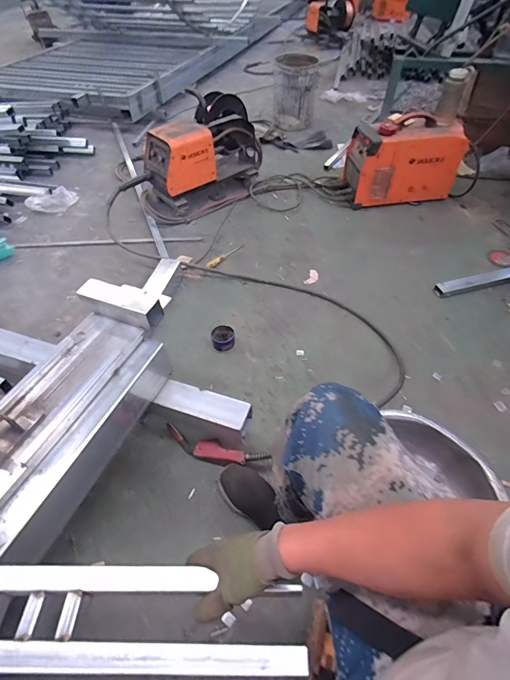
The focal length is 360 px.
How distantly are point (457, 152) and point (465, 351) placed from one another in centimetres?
89.4

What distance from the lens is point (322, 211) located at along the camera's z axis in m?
1.627

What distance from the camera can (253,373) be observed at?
3.640 feet

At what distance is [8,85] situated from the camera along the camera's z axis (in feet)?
6.937

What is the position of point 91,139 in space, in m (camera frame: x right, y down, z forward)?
(-1.008, -1.236, 2.192)

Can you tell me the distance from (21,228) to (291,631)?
1.766 m

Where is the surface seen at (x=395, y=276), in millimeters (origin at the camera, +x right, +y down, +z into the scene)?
(552, -251, 1395)

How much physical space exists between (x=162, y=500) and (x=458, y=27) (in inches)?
85.57

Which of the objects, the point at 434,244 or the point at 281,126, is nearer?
the point at 434,244

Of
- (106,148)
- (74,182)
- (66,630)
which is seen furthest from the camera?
(106,148)

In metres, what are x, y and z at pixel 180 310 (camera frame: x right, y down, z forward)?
(-0.265, -0.107, 1.271)

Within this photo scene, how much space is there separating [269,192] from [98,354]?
123.7 centimetres

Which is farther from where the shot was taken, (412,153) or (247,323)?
(412,153)

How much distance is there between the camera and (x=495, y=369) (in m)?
1.101

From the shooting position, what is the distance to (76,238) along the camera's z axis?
1537 millimetres

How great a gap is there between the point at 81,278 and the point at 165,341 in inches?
20.13

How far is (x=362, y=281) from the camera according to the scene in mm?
1376

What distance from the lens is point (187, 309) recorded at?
1276 millimetres

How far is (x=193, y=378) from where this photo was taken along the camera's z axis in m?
1.092

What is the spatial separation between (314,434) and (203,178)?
1.371m

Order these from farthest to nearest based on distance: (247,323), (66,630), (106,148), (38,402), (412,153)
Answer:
(106,148) → (412,153) → (247,323) → (38,402) → (66,630)

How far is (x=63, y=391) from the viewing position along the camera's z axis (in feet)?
2.417

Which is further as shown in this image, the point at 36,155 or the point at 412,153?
the point at 36,155
